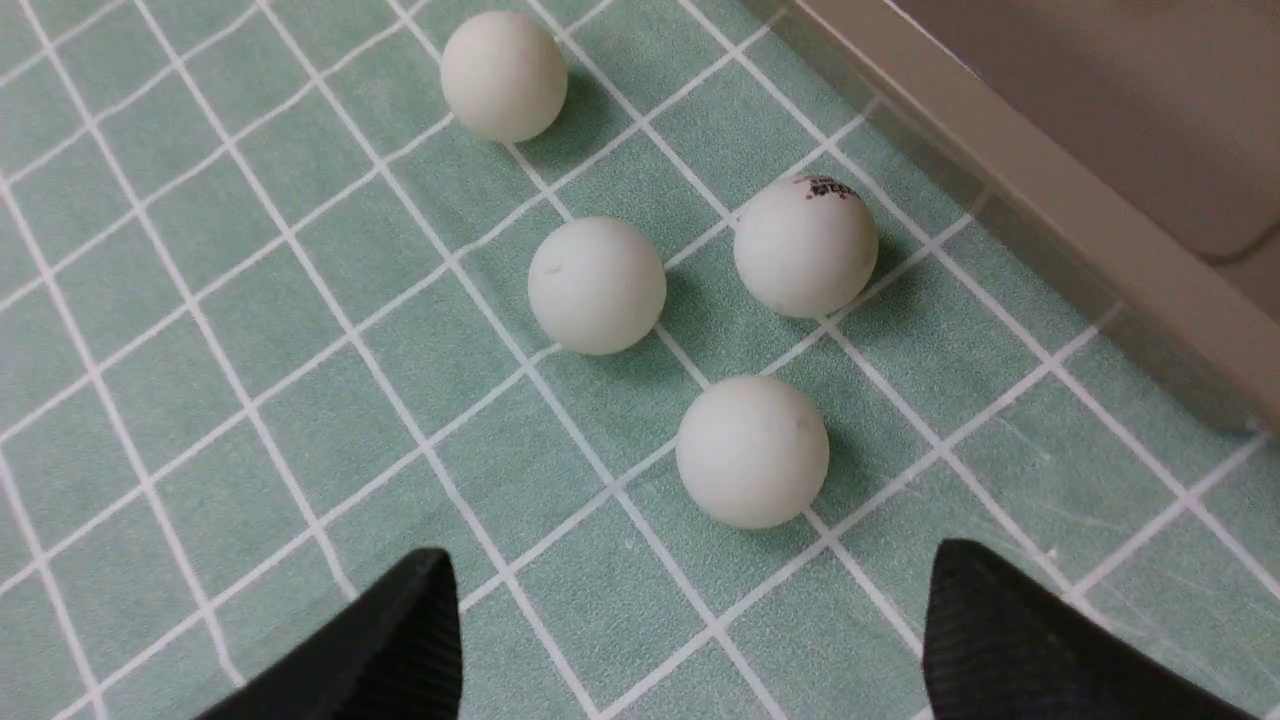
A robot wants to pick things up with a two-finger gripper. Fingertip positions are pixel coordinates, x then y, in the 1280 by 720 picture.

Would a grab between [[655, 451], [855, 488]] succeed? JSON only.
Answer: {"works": true}

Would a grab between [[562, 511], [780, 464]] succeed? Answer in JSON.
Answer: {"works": false, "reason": "finger_hits_object"}

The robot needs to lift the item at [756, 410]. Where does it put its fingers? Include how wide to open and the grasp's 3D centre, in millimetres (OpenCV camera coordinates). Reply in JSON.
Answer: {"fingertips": [[646, 485], [867, 443]], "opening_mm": 61, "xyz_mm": [26, 24, 248]}

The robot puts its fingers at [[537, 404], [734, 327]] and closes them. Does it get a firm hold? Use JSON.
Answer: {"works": false, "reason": "slips"}

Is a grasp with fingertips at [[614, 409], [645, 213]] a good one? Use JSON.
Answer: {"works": true}

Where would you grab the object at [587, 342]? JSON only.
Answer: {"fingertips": [[515, 352], [700, 264]]}

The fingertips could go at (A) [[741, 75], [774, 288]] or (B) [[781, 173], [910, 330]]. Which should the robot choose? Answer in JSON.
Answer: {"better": "B", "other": "finger_hits_object"}

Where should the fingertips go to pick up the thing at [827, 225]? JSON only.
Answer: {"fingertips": [[704, 273], [911, 270]]}

